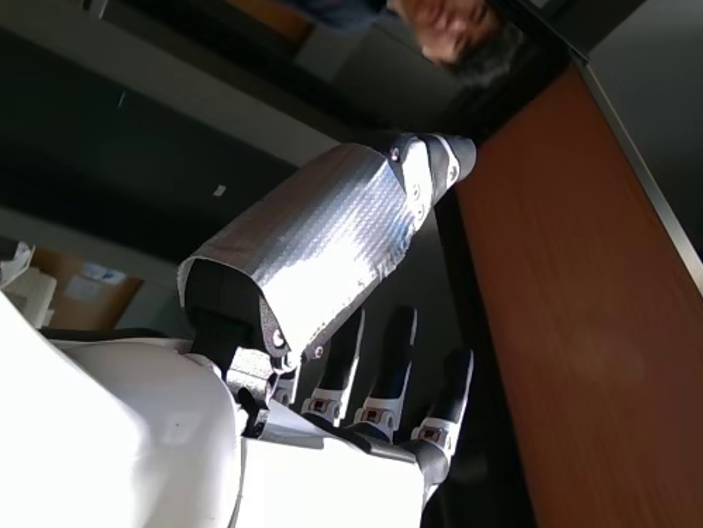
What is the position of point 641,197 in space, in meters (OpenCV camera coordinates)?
(0.334, -0.076, 0.631)

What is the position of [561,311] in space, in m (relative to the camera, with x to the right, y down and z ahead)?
(0.257, 0.059, 0.674)

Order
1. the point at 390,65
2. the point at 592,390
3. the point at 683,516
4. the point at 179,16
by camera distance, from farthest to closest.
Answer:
the point at 390,65
the point at 179,16
the point at 592,390
the point at 683,516

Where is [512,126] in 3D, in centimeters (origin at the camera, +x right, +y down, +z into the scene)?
(26.0, -22.3, 89.6)

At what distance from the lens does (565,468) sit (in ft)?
1.928

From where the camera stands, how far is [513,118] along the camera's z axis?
899mm

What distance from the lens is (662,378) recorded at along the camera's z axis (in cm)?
53.3

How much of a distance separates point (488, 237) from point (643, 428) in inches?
15.03

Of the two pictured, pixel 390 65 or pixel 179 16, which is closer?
pixel 179 16

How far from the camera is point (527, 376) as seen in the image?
680 mm

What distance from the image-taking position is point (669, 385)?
1.723 feet

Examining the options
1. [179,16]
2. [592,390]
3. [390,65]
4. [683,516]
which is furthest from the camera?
[390,65]

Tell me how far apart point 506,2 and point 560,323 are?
44.1 centimetres

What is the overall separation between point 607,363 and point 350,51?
6.226ft

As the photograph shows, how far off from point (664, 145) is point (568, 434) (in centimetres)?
239.1

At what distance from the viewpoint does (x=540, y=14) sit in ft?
2.598

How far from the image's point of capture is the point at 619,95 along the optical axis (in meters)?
2.309

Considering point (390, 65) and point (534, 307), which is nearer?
point (534, 307)

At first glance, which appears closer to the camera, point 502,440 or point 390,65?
point 502,440

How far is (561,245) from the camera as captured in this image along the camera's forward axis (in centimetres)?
71.4

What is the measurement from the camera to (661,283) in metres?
0.571

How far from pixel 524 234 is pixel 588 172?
0.385 ft

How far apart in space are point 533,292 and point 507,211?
0.511ft
